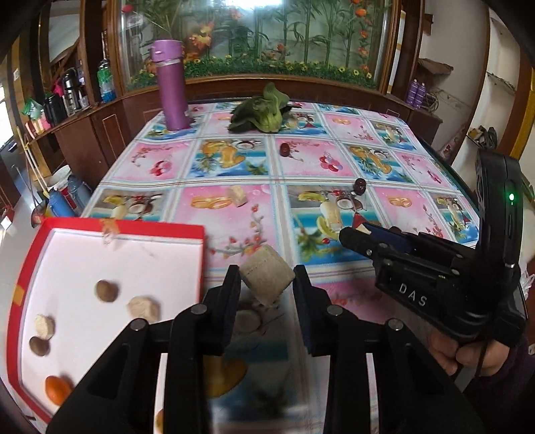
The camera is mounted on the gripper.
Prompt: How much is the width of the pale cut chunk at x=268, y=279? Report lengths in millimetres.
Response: ~25 mm

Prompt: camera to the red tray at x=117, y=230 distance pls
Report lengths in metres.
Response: ~0.186 m

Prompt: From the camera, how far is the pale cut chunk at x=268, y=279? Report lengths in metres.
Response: ~0.104 m

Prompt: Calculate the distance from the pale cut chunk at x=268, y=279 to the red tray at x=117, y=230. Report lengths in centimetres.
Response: ~18.6 cm

